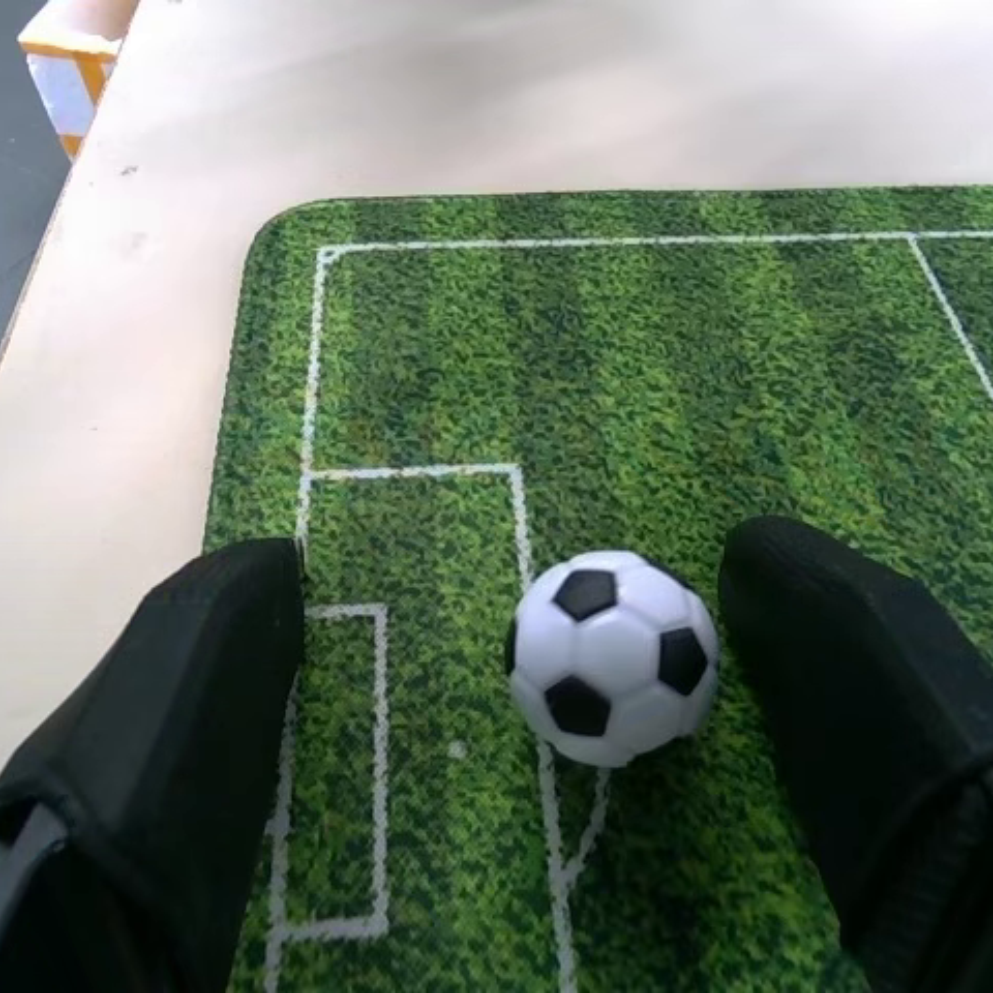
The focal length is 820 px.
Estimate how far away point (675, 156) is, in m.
0.166
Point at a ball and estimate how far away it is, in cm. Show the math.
Pixel: (611, 652)
Edge pixels: (513, 699), (707, 611)
Size in pixels = sqrt((707 - 513)^2 + (699 - 611)^2) = 213 px
Actual size ≈ 2.3 cm
Distance from the camera = focal length * actual size / size in pixels = 820 * 2.3 / 213 = 8.9 cm
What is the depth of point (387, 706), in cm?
9.8
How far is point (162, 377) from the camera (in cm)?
13.0
